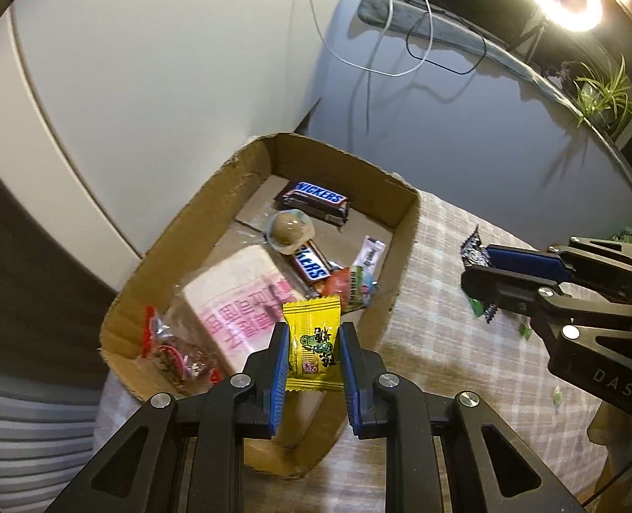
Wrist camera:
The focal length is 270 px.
Tell me the distance between the spot at (267, 161) and the spot at (279, 136). [inches] Format: JSON
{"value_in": 1.3}
Tell me the distance from the viewpoint to the spot at (279, 136). [inches] Format: JSON
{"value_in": 10.0}
The spot at (267, 161) and the spot at (308, 448): which one is nearer to the camera? Format: JSON
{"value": "spot at (308, 448)"}
How far into the scene is the spot at (460, 115), counting from the camera? [inches] Format: JSON
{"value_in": 21.2}
